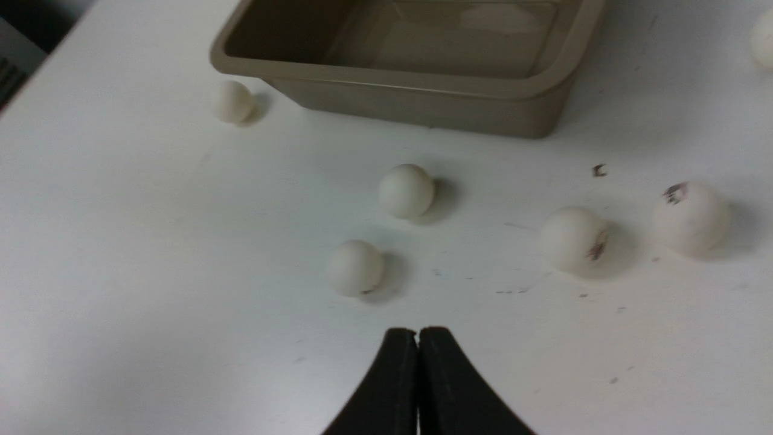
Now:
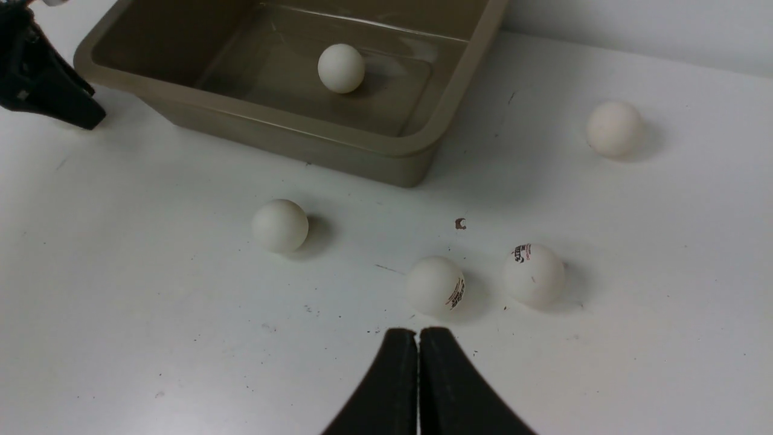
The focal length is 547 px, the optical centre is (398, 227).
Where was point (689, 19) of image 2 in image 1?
out of view
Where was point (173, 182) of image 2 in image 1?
[306, 161]
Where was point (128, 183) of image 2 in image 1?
[268, 166]
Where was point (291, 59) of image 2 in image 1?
[408, 25]
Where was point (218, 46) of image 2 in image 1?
[338, 25]
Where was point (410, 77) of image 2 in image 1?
[533, 22]
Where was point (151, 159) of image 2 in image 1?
[286, 141]
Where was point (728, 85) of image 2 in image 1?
out of view
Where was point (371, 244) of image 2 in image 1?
[500, 202]
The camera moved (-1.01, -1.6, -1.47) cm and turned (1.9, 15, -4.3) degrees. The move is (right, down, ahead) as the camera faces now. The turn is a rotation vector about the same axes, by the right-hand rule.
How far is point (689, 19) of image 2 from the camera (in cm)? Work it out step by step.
Match in image 1: out of view, so can't triangulate
Depth ≈ 43.0 cm
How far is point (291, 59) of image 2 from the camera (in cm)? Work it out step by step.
Match in image 1: (408, 25)
Lens distortion: small
With the camera's turn undone = (408, 25) rotated by (-1.9, -15, 4.3) degrees = (278, 36)
Shift in y = 36 - 59 = -23 px
Pixels from centre = 36 - 227 = -191 px
Depth = (focal length · move down - pixels from centre · move ahead) / shift = (547 · (-1.6) - (-191) · (-1.47)) / (-23) = (-875.2 - 280.77) / (-23) = -1155.97 / (-23) = 50.3 cm
